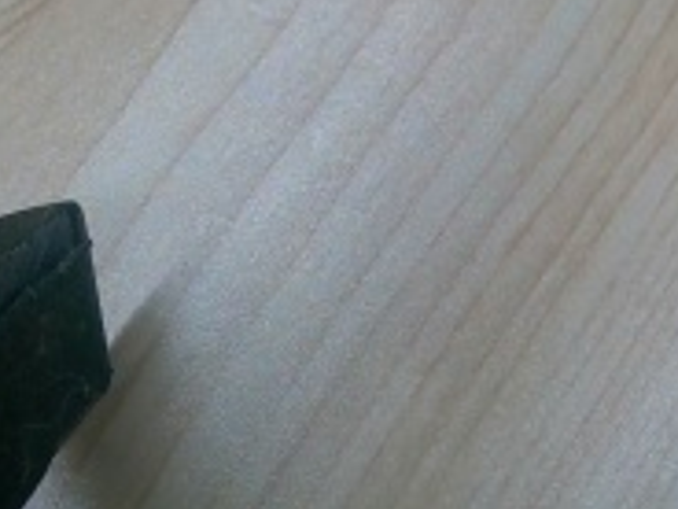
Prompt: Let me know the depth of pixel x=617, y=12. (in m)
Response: Maybe 0.113 m.

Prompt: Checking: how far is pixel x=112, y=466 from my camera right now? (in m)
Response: Estimated at 0.096 m.

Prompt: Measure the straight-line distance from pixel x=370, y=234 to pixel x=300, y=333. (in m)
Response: They're about 0.016 m apart.

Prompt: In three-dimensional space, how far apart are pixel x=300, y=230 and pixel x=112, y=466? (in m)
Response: Close to 0.036 m.

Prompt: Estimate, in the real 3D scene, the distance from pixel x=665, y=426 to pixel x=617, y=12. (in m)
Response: Best guess: 0.060 m.

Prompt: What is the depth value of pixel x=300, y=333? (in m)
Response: The depth is 0.099 m.

